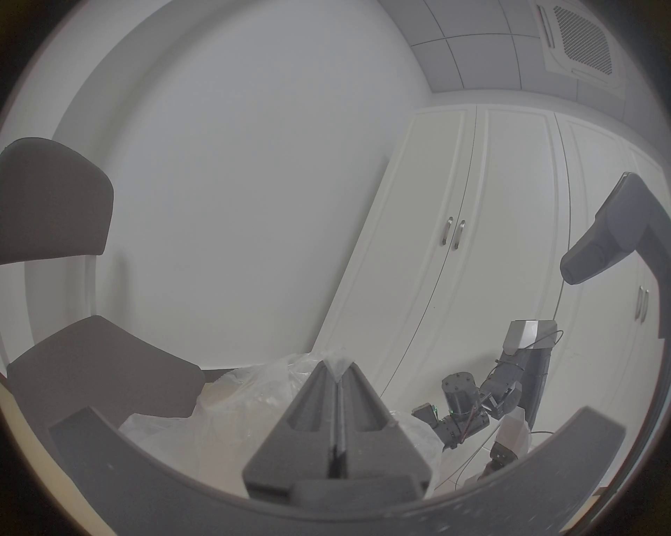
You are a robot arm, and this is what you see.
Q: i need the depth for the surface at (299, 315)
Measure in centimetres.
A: About 100.1 centimetres from the camera.
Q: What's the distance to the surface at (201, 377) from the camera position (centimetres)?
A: Looks like 31.8 centimetres.
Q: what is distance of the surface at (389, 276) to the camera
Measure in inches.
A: I'd say 27.0 inches.
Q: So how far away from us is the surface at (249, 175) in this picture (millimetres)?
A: Maybe 598 millimetres.
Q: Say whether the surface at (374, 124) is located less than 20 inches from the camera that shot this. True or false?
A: False
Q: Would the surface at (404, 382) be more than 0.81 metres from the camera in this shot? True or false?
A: False
